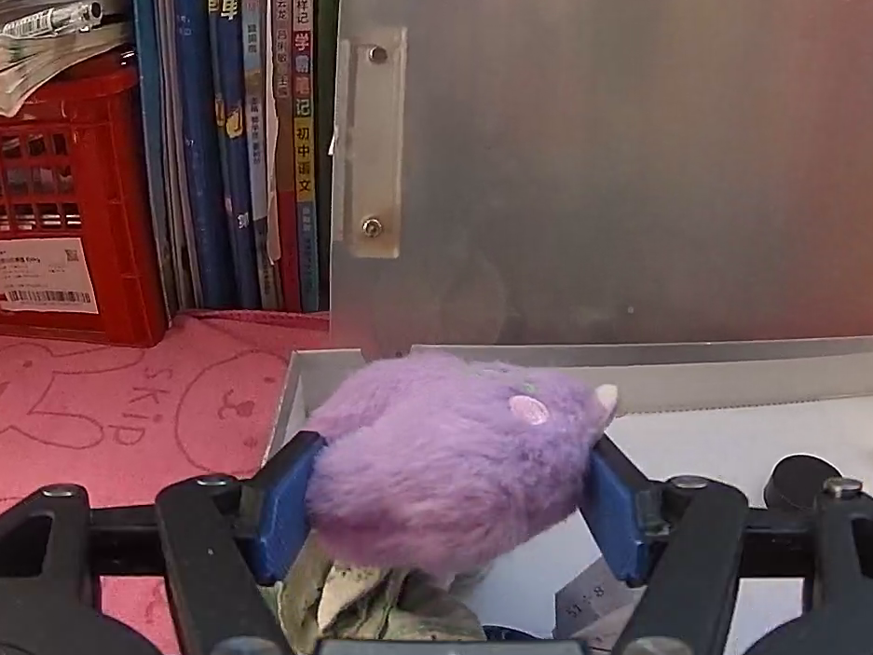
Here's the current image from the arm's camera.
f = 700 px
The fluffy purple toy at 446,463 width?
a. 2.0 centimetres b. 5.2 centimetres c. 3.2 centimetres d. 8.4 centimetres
b

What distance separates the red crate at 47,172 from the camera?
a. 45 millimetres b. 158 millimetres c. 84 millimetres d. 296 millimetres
d

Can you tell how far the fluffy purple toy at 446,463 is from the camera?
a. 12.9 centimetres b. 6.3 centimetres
a

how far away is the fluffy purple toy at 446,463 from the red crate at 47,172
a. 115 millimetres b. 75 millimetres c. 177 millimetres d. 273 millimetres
d

